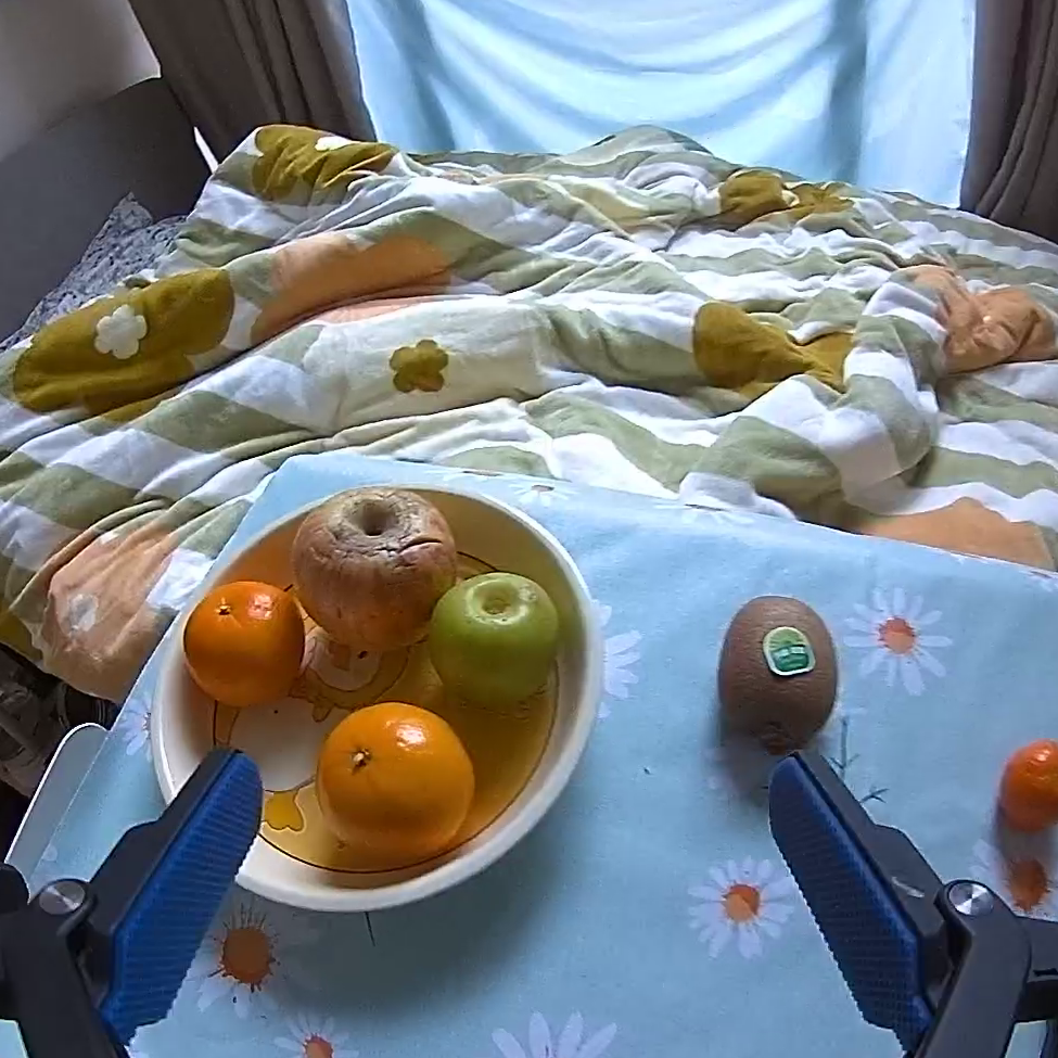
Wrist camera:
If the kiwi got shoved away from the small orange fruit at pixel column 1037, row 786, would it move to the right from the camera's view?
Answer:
No
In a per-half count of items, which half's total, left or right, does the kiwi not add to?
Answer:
Left
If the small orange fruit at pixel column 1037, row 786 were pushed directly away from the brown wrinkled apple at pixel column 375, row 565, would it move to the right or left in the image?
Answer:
Right
